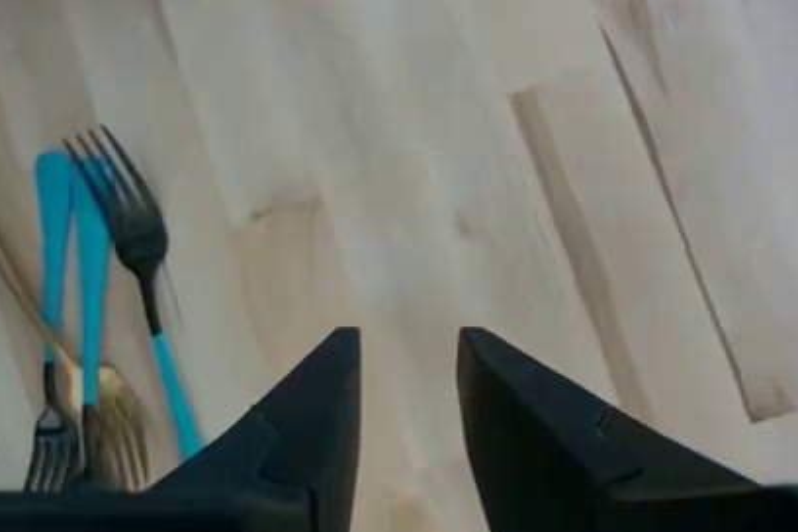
Operator: If detections are sorted by top-left-origin y in ascending order, which comes first, the fork @ column 124, row 198 or the teal handle @ column 184, row 421?
Robot: the fork
Operator: If the image is split into two equal columns numbered 0 and 1 from the left, which holds the fork @ column 124, row 198, column 1 or column 0?
Robot: column 0
